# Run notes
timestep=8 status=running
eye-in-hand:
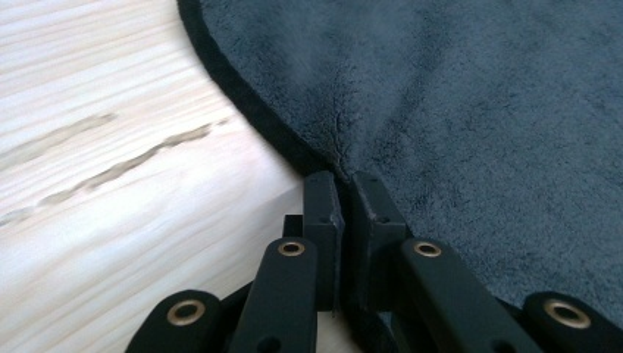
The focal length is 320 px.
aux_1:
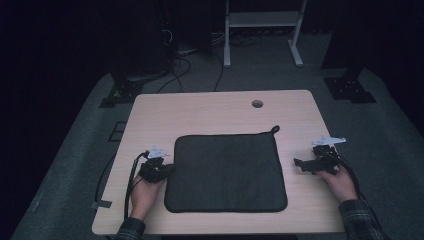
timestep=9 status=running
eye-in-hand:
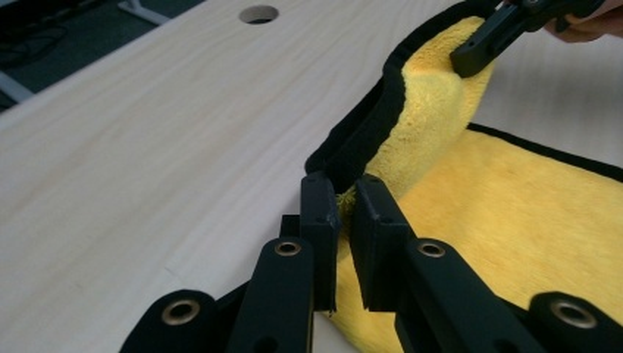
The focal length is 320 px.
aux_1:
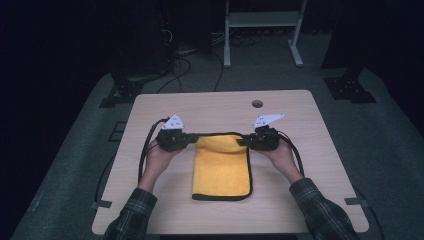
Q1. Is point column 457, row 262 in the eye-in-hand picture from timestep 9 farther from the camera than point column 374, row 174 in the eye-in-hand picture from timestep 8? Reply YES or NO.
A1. NO

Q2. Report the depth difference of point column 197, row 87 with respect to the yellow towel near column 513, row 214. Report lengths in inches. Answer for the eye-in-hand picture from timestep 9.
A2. 3.8 in

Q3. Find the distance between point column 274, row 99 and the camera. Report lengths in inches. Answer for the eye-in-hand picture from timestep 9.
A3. 11.7 in

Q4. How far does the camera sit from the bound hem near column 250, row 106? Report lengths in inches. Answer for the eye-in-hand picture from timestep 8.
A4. 4.6 in

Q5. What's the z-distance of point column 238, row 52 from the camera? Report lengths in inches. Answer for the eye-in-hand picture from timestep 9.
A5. 13.5 in

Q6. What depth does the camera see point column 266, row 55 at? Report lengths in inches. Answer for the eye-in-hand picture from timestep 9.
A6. 13.4 in

